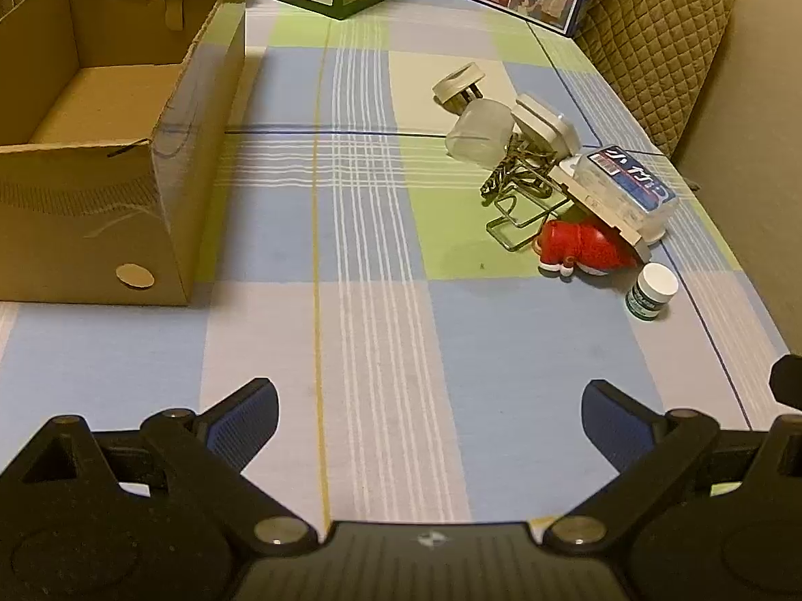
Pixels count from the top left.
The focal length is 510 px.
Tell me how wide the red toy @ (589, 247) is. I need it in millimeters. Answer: 37 millimeters
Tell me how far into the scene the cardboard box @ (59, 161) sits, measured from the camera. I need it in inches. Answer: 7.7 inches
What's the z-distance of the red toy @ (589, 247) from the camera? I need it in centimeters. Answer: 35.4 centimeters
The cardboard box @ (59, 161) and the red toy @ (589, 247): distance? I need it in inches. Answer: 13.2 inches
